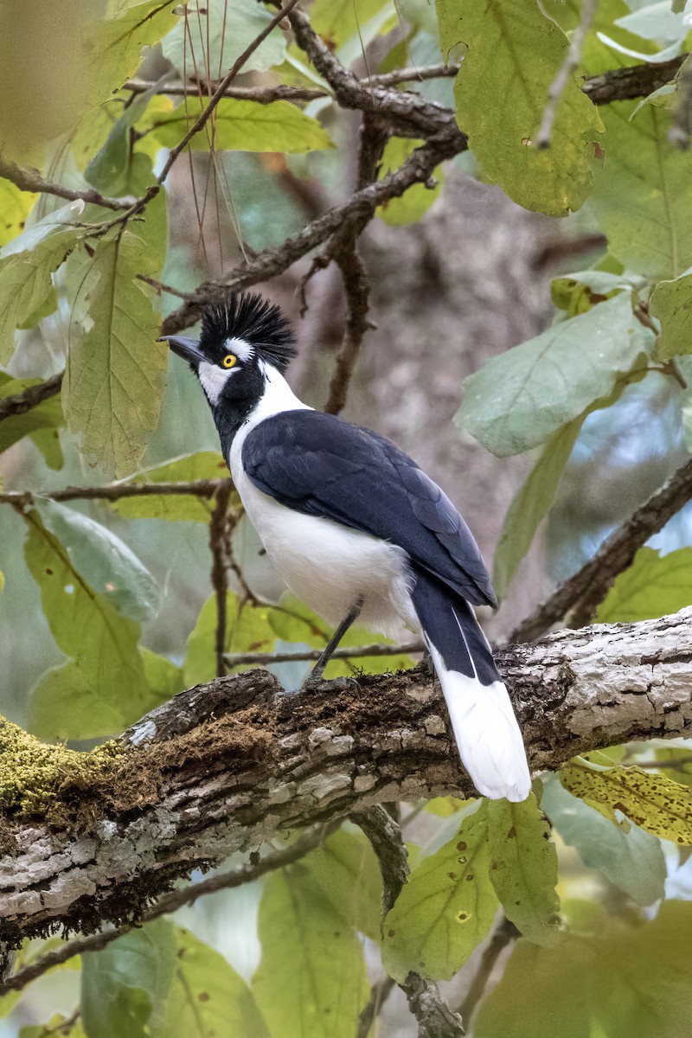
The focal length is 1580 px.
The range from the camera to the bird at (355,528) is 77.6 centimeters.
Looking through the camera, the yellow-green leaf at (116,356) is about 74.0 centimeters away.
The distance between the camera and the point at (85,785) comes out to 66.2 centimeters.
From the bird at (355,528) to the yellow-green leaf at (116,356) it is 14.3 centimeters.
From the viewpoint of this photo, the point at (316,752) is 68.7 centimeters away.
